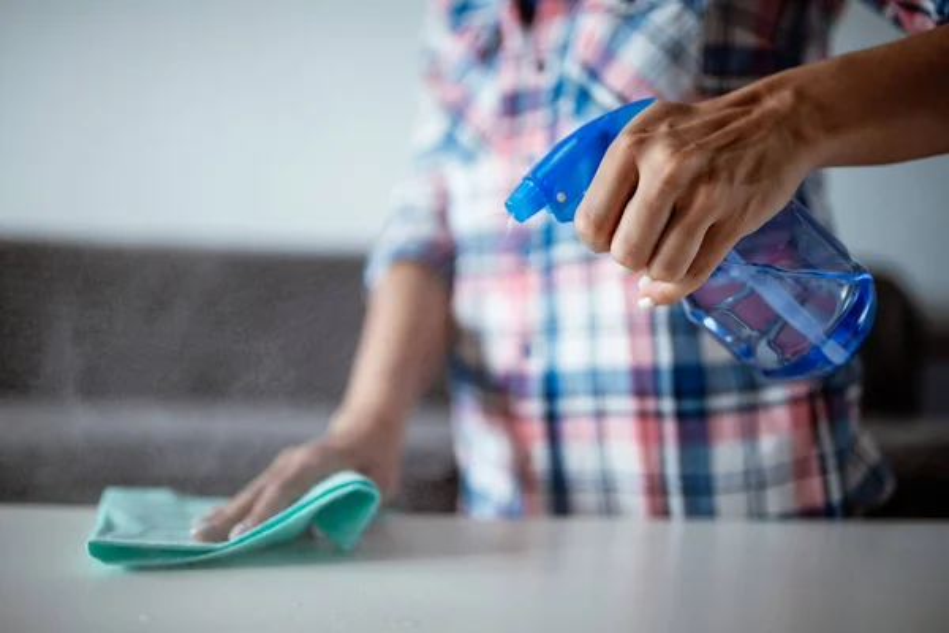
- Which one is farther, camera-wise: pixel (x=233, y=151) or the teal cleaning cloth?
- Pixel (x=233, y=151)
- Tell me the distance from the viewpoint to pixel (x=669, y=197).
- 77.4 cm
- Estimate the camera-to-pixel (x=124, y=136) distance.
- 107.2 cm
